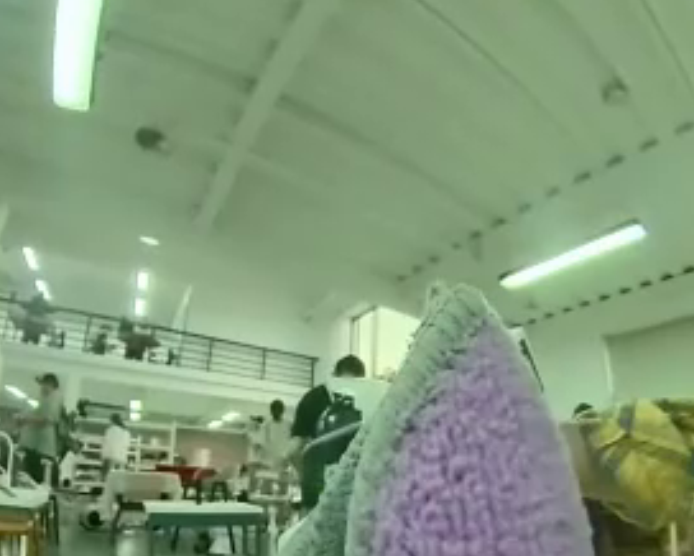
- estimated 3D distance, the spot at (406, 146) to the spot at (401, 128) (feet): 0.5
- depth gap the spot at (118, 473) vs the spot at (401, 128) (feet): 2.0
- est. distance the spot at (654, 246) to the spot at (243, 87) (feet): 11.3
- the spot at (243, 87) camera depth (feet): 7.2
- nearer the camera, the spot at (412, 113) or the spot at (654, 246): spot at (412, 113)
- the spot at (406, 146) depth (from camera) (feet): 8.2
